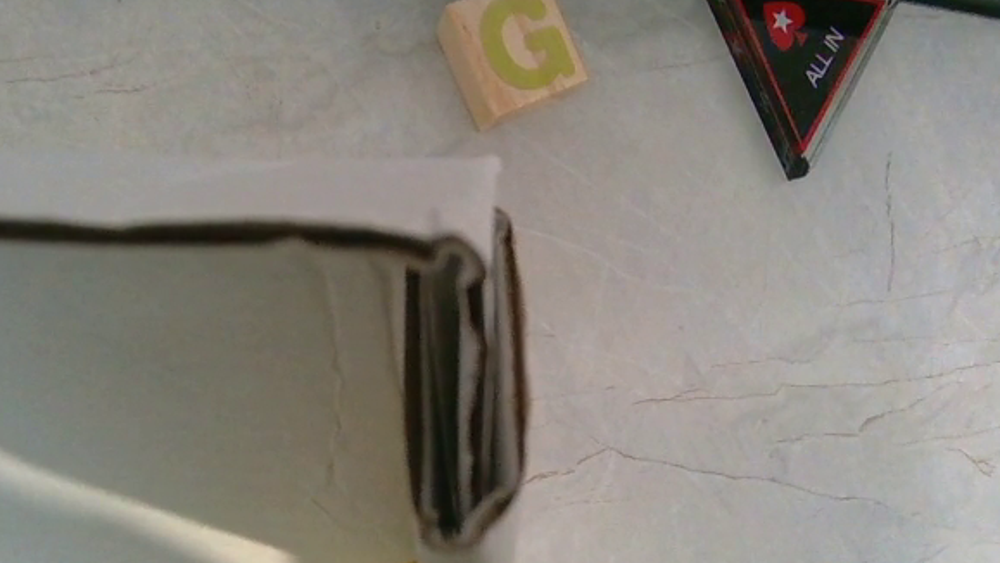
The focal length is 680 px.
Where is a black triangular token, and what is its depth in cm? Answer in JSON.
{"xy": [802, 31], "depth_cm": 20.2}
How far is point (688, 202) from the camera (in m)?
0.201
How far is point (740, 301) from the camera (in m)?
0.206
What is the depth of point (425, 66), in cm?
18.1
